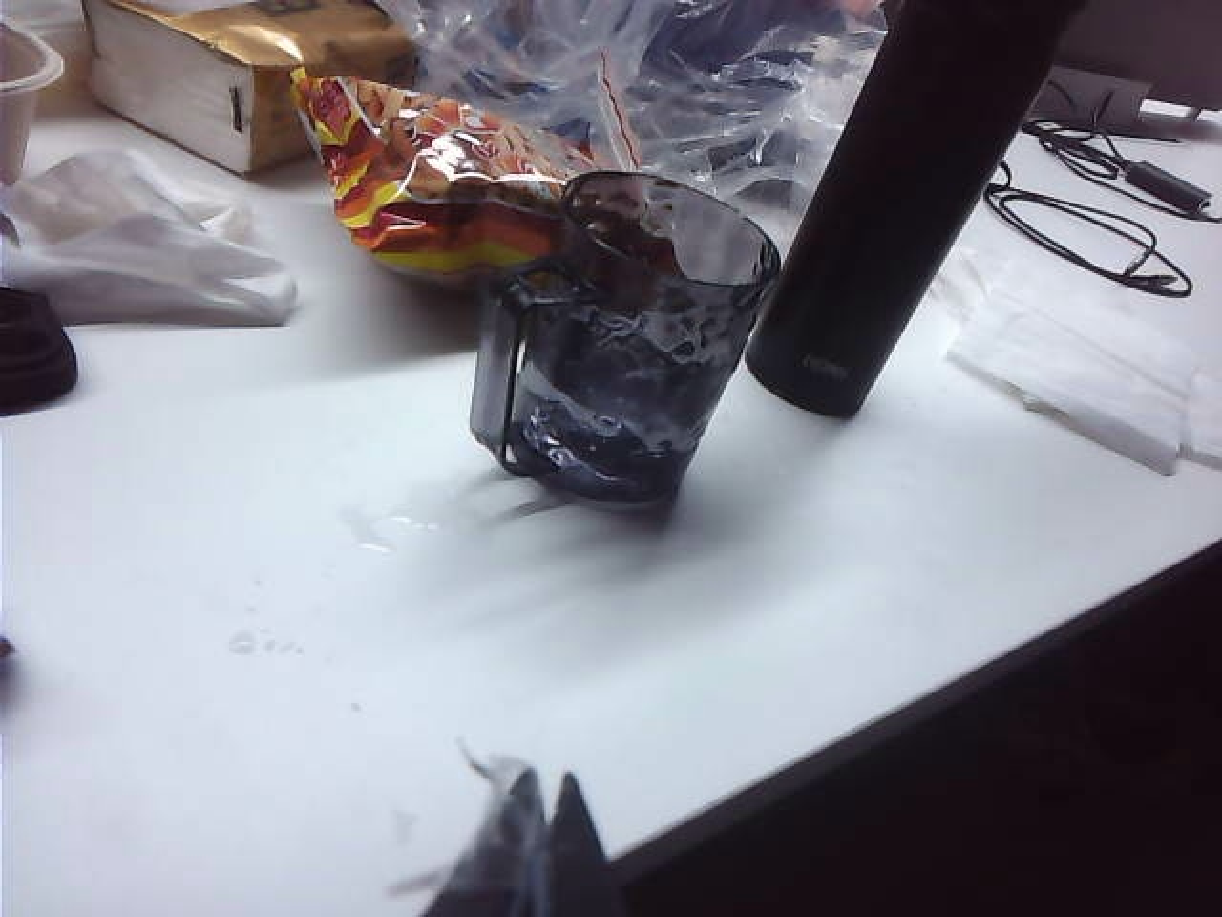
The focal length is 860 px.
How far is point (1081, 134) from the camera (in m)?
1.180
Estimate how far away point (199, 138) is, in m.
0.423
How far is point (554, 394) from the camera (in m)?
0.293
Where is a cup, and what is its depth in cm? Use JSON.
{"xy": [621, 344], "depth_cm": 27.3}
